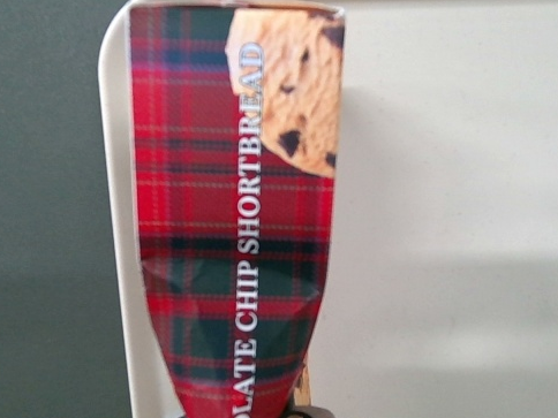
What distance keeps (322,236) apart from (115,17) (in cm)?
15.0

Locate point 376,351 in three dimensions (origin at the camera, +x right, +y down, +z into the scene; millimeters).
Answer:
(44, 65, 198)

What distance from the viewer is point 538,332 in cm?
19.5

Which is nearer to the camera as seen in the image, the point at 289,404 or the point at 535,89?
the point at 289,404

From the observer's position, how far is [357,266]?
0.19 m

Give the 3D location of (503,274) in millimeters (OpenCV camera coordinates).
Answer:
(98, 29, 192)

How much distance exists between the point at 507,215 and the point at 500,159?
2.4cm

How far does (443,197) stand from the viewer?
0.616 ft

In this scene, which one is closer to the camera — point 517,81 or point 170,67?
point 170,67

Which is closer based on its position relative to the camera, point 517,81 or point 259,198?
point 259,198

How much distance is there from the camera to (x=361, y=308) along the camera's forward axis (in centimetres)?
19.6

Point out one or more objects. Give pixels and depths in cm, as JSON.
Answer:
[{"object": "tartan box", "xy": [240, 221], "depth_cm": 8.2}, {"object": "pale tray", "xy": [487, 245], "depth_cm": 19.0}]

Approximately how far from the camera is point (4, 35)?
189 mm

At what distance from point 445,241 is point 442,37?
0.08 metres

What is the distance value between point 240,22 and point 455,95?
0.427 ft

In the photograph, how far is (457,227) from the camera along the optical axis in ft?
0.62

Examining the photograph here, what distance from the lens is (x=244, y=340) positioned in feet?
0.27

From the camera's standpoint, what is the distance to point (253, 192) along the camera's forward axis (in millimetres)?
82
